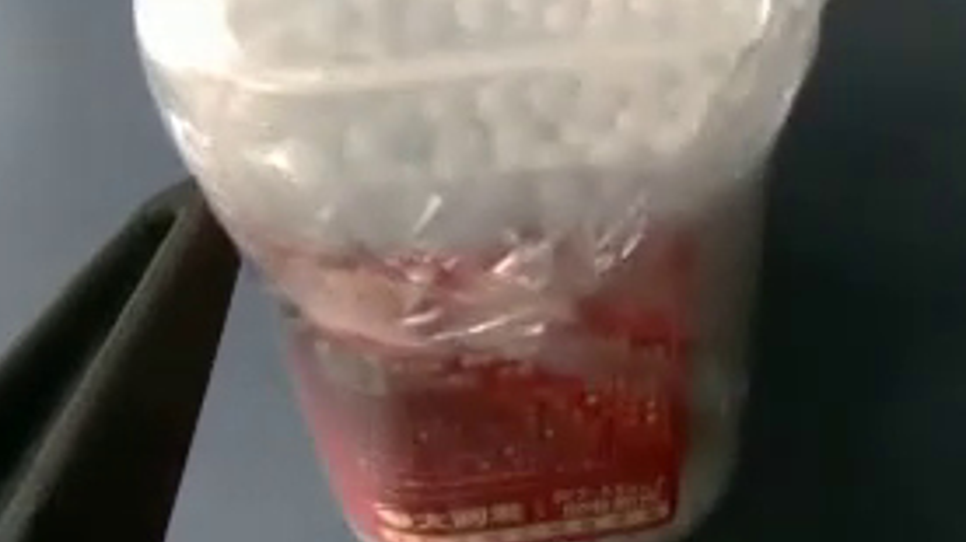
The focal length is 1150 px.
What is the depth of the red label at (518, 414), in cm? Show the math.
Physical span: about 4.4 cm
Endpoints: (325, 454), (688, 380)
Span in pixels = sqrt((688 - 325)^2 + (454 - 380)^2) = 370 px
Depth = focal length * physical span / span in pixels = 1150 * 4.4 / 370 = 13.7 cm
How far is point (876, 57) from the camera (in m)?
0.222
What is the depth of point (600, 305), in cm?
11.2
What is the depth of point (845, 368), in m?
0.174
